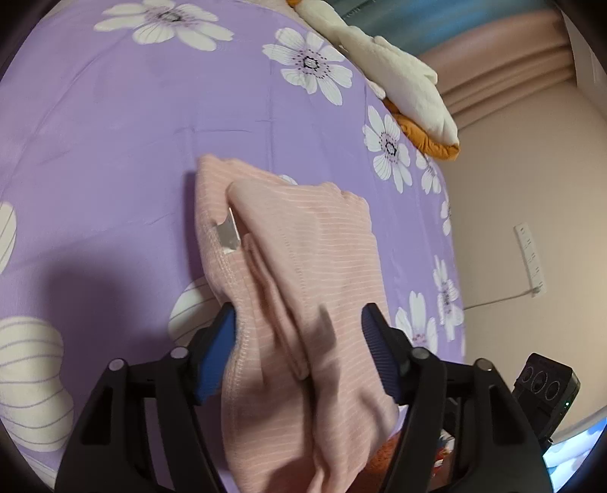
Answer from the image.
1. Camera-to-pink striped garment at <304, 247> range? Answer in a sentence. Not visible? Then just say "unknown".
By my estimate, the pink striped garment at <304, 247> is 17.4 centimetres from the camera.
2. Checking: how far is the spot at <148, 355> from my camera right now? Answer in a sentence.
Along the camera's viewing axis, the spot at <148, 355> is 10.5 centimetres out.
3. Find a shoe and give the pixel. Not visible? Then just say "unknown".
unknown
